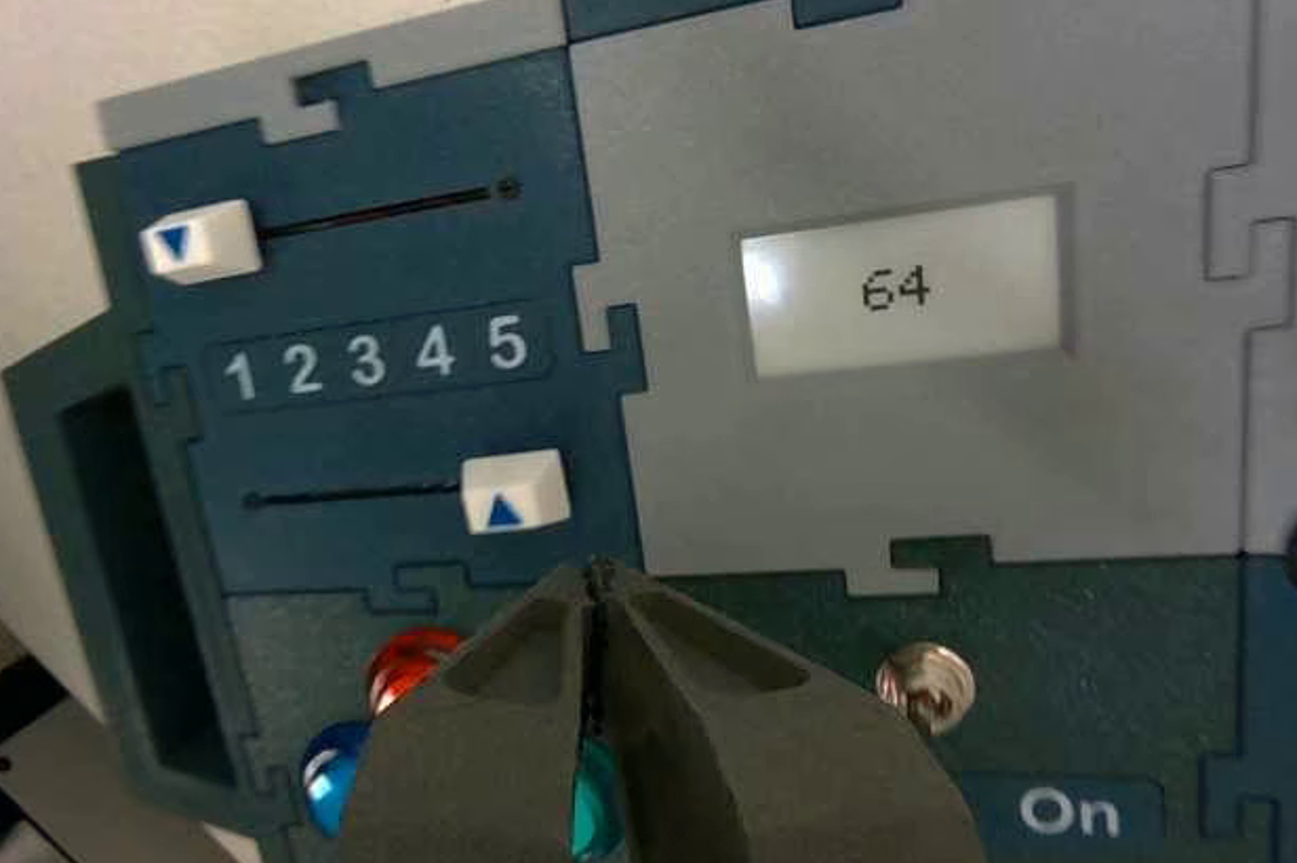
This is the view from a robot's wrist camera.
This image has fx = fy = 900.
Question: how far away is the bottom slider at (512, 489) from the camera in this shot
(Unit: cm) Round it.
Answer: around 16 centimetres

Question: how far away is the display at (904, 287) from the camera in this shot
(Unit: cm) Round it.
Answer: around 15 centimetres

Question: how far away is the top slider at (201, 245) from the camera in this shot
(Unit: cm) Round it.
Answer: around 17 centimetres

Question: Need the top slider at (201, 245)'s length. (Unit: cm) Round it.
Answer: around 2 centimetres

